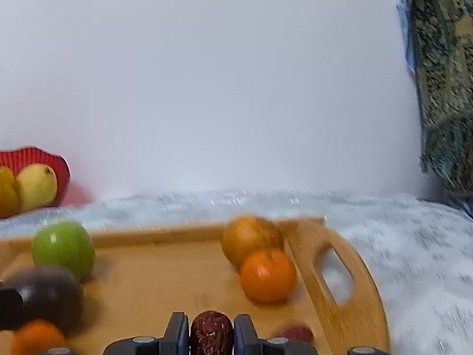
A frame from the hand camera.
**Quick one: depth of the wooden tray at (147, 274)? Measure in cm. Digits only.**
35.1

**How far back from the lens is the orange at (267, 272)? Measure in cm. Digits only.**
27.8

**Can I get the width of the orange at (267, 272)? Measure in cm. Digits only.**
4.2

